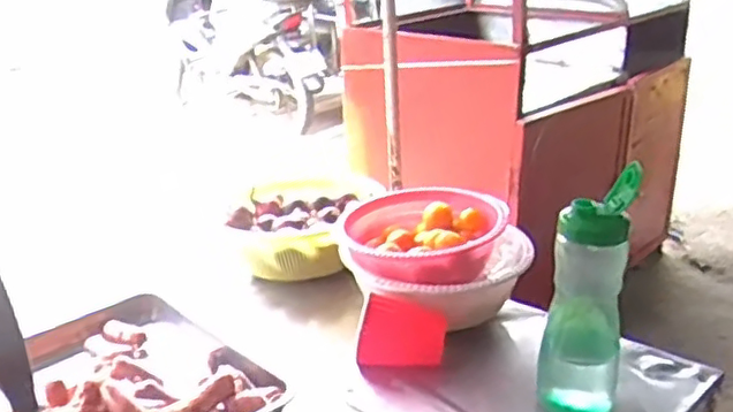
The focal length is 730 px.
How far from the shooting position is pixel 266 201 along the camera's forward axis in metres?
1.269

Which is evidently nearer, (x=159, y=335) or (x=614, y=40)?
(x=159, y=335)

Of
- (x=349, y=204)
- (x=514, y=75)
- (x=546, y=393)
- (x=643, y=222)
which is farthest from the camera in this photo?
(x=643, y=222)

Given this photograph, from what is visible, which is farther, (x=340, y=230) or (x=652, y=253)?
(x=652, y=253)

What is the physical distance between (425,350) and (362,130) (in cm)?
120.4

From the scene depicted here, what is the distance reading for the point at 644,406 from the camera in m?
0.844

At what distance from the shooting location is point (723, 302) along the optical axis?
2.317m

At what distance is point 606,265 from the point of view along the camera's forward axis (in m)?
0.766

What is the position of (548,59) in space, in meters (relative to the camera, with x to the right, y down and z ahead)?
(0.608, -0.492, 2.447)

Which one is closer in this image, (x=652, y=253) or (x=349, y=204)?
(x=349, y=204)

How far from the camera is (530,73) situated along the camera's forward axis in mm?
2530

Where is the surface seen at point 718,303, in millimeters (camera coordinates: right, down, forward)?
(1113, 308, 2306)

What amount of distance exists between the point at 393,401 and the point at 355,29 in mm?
1511

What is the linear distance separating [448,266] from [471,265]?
0.113 feet

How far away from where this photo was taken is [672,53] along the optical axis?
224.3 cm

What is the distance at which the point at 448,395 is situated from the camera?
883mm

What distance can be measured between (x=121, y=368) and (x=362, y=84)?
1.262 meters

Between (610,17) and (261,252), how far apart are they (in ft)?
4.645

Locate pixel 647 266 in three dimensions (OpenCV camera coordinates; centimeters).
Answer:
(94.9, 20.5, 246.8)

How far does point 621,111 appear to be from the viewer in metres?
2.098

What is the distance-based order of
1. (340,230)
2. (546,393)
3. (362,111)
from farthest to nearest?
(362,111)
(340,230)
(546,393)

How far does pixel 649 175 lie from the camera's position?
2.405 m

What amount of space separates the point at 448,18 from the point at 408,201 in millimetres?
1556
